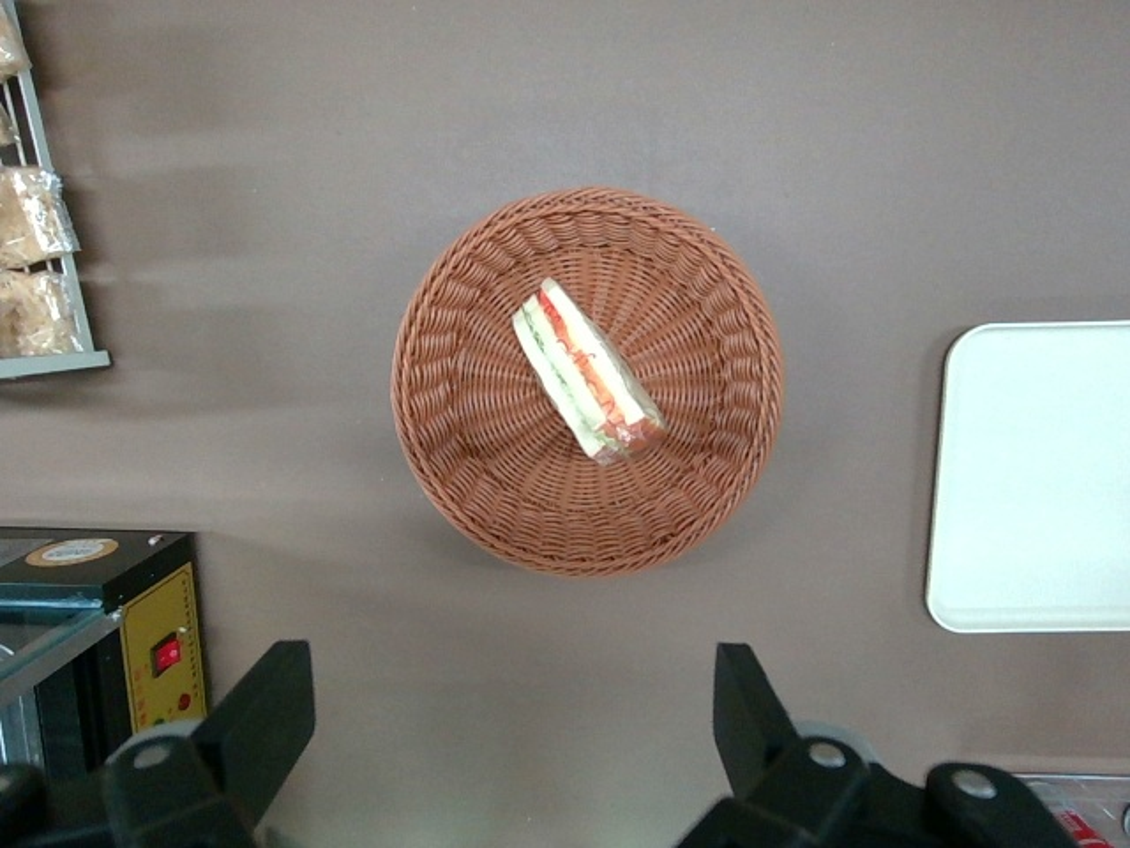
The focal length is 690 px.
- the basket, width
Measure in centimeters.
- Around 29.2 centimeters, I'd say.
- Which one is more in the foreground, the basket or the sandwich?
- The sandwich sits closer.
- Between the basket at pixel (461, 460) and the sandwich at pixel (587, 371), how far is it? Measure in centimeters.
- Approximately 15.2 centimeters.
